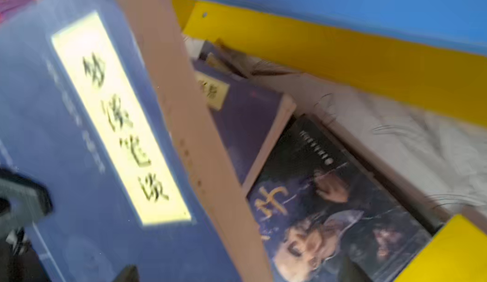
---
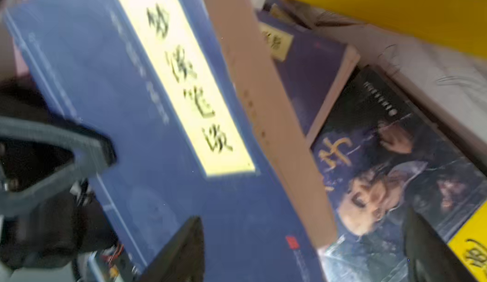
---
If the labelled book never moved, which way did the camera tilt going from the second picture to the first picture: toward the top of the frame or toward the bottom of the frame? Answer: Toward the top of the frame
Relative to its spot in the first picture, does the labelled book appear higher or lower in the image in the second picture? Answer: Higher
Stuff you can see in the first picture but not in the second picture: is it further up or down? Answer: Up
